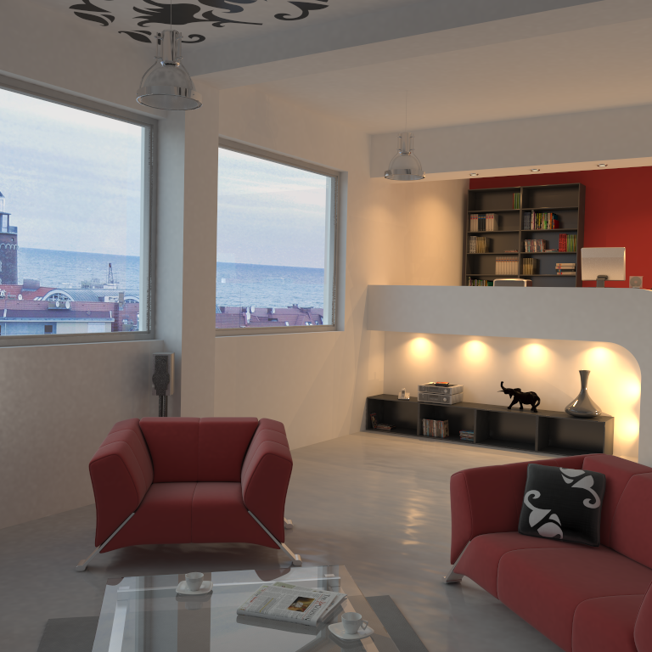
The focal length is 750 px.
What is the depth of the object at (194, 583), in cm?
327.3
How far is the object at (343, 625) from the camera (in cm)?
289.1
